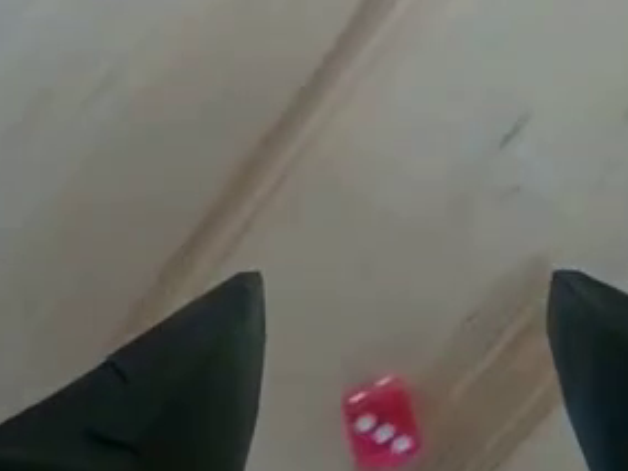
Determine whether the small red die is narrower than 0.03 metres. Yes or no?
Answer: Yes.
